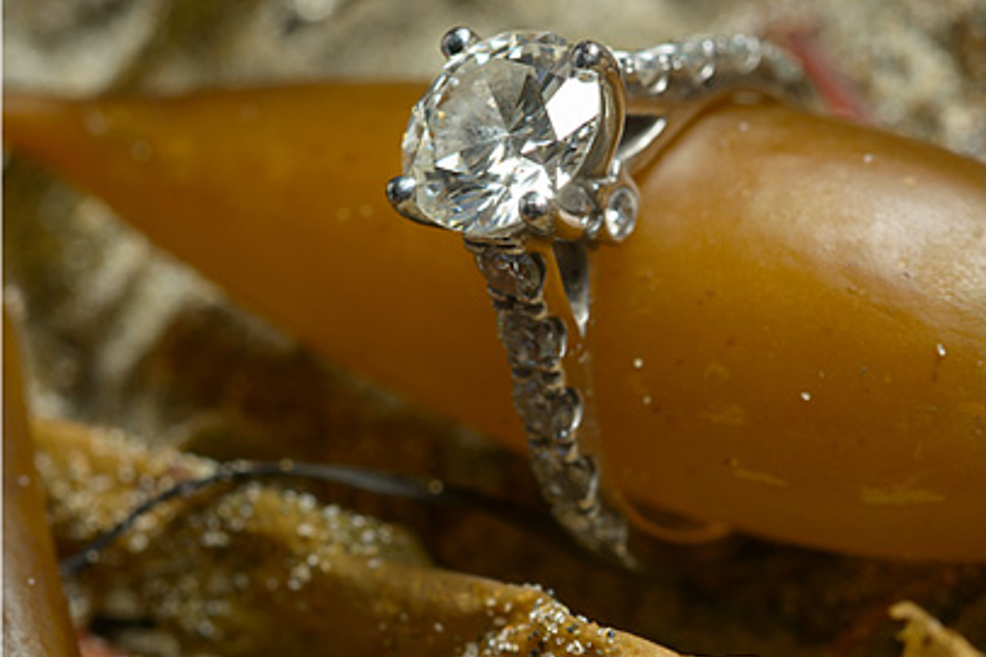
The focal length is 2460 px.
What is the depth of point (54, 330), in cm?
10.4
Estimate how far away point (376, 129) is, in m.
0.091
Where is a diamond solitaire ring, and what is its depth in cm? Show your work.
Pixel: (553, 209)
Opposite edges: (558, 520), (568, 40)
Size in the image = sqrt((568 - 558)**2 + (520 - 40)**2) = 480 px
True size ~ 1.6 cm
Distance from the camera = focal length * true size / size in the image = 2460 * 1.6 / 480 = 8.2 cm
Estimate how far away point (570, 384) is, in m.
0.085
